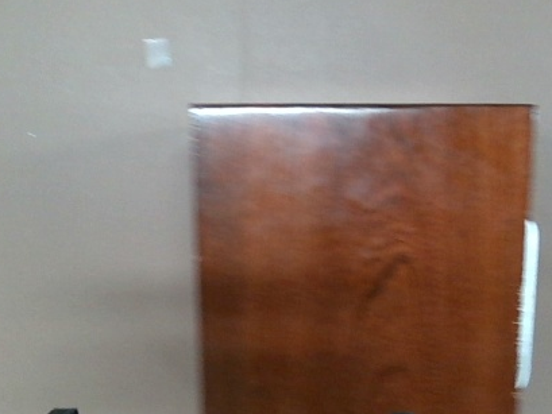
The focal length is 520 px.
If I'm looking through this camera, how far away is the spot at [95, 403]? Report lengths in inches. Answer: 24 inches.
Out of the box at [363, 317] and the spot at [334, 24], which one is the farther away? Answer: The spot at [334, 24].
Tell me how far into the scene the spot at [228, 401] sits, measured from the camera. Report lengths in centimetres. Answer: 40 centimetres.
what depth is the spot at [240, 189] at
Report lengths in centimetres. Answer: 39 centimetres.
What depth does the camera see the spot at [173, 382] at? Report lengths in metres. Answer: 0.61 metres.
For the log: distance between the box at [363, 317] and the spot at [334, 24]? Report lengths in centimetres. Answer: 34 centimetres.
